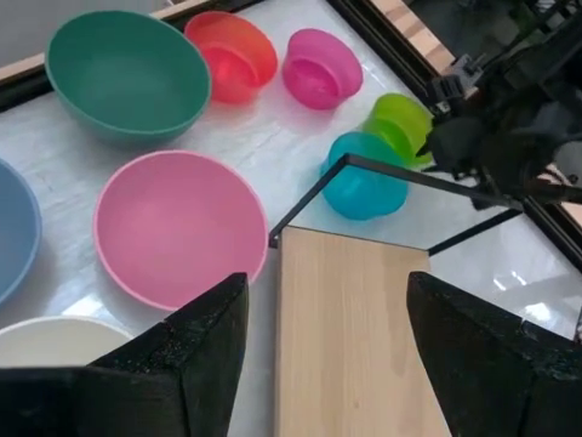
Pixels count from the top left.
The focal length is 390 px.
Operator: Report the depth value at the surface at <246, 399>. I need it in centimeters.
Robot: Close to 38.1 centimeters.
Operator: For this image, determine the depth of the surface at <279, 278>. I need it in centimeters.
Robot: 40.8 centimeters, roughly.
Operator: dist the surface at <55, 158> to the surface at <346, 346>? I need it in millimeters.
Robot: Straight line: 355 millimeters.
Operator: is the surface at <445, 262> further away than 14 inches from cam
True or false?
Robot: true
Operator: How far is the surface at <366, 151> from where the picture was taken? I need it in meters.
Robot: Its depth is about 0.536 meters.
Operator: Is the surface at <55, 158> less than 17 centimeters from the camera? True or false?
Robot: false
